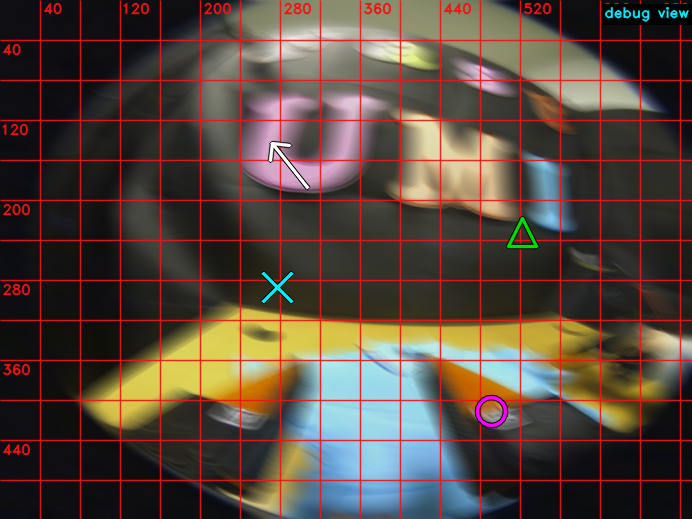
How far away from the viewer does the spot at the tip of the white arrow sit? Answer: 18.8 in.
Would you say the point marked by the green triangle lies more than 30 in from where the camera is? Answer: No.
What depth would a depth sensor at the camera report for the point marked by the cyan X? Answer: 21.3 in.
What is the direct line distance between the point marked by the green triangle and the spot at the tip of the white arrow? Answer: 28.2 in.
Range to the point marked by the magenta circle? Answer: 2.2 in.
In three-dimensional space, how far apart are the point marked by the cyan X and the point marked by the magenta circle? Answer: 21.0 in.
